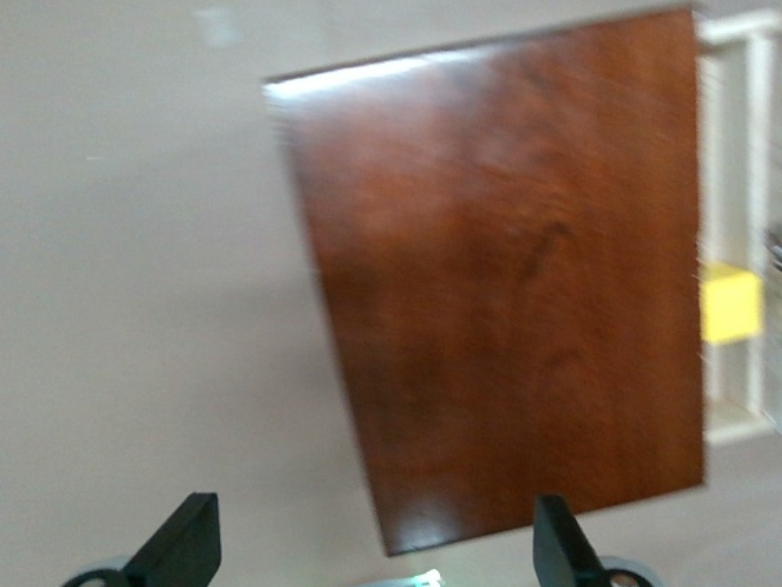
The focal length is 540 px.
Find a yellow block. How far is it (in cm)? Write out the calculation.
Pixel: (730, 288)
Edges: (732, 266), (732, 341)
Span in pixels = 341 - 266 = 75 px
True span ≈ 6.0 cm
Depth = focal length * true span / span in pixels = 540 * 6.0 / 75 = 43.2 cm
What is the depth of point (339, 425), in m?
0.593
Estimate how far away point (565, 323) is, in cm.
35.9
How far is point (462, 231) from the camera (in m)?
0.333
